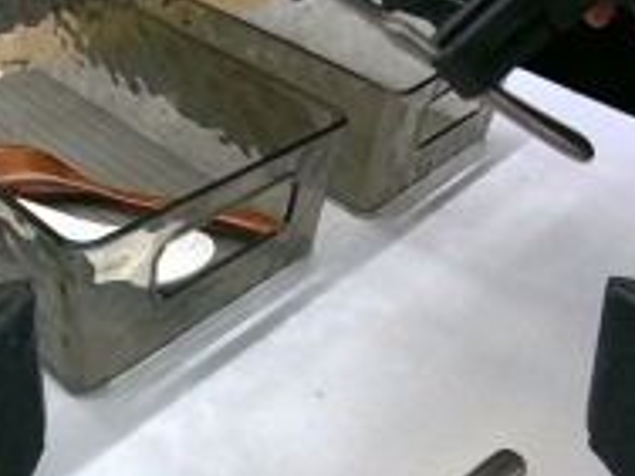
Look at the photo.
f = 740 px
### Where along the depth axis is the spot at pixel (450, 109), counting from the camera? A rough figure will do.
It's 0.43 m away.

### What's the spatial distance between the spot at pixel (251, 379) and the spot at pixel (379, 376)? A rough figure will do.
It comes to 0.06 m.

### The spot at pixel (217, 15) and the spot at pixel (89, 268): distance? A rough figure will do.
I'd say 0.22 m.

### How far does the camera sit from the spot at pixel (217, 15)? A rough figure will do.
Close to 0.41 m.

### Using depth, how far is the spot at pixel (231, 48) from the spot at pixel (450, 109)? A rough figure will do.
They're about 0.13 m apart.

### Is the separation between the spot at pixel (180, 167) and the camera under 0.52 m? Answer yes or no.
Yes.

